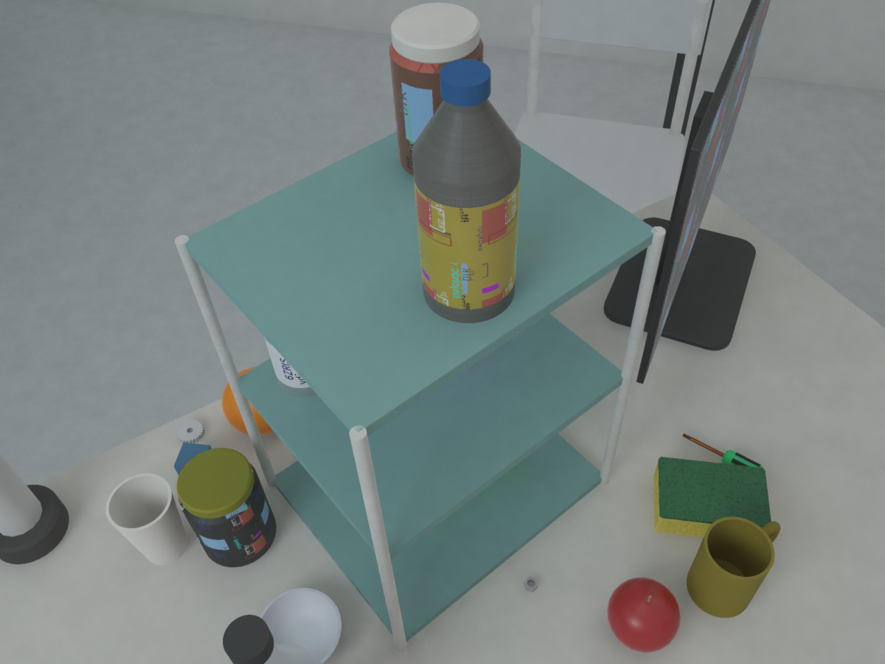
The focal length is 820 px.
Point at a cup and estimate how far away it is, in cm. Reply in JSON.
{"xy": [142, 509], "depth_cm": 88.0}
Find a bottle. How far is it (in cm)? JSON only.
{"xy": [467, 199], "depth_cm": 50.6}
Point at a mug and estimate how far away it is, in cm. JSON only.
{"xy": [737, 558], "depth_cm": 84.9}
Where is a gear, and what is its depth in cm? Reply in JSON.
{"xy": [190, 427], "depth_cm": 99.7}
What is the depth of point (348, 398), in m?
0.552
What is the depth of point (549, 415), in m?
0.762
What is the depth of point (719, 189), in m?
2.679
